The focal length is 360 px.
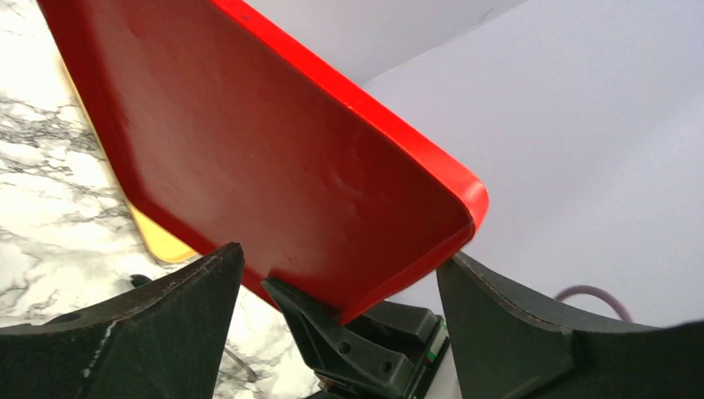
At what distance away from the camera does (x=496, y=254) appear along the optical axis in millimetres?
823

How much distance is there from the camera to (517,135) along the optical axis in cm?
81.8

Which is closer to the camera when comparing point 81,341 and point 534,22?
point 81,341

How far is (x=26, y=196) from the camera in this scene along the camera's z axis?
37.8 centimetres

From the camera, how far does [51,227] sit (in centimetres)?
38.9

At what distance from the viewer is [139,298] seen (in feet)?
0.288

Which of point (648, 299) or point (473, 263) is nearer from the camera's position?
point (473, 263)

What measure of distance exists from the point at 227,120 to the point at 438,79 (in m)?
0.872

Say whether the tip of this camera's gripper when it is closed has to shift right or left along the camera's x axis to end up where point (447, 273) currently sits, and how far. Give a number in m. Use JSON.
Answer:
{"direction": "right", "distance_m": 0.041}

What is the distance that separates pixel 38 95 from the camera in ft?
1.347

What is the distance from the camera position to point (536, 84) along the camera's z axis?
805 mm

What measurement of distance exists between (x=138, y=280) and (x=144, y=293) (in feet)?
1.346

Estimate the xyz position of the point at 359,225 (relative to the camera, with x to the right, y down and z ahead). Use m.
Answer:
(0.002, 0.010, 0.165)

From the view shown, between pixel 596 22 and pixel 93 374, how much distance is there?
973 millimetres

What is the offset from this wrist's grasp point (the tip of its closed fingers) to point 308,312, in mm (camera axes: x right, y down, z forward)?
(-26, 56, 100)

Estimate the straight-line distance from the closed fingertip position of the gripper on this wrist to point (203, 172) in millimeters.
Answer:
113

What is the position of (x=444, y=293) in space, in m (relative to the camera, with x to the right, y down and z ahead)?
(0.033, 0.033, 0.135)

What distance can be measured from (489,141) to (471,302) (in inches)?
32.21

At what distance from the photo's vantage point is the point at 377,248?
17.0 centimetres

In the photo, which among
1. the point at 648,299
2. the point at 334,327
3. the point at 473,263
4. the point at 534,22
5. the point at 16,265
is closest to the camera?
the point at 473,263

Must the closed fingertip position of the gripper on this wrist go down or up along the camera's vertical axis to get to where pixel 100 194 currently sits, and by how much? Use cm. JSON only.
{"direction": "up", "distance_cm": 3.0}

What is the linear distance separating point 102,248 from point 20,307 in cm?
9.2

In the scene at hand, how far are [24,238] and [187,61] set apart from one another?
35.9cm

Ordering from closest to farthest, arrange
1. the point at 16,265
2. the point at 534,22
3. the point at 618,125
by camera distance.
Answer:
the point at 16,265 < the point at 618,125 < the point at 534,22

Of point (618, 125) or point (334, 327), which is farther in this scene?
point (618, 125)

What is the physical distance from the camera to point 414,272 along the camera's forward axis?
0.158 m

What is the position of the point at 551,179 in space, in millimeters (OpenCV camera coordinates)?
(422, -51, 771)
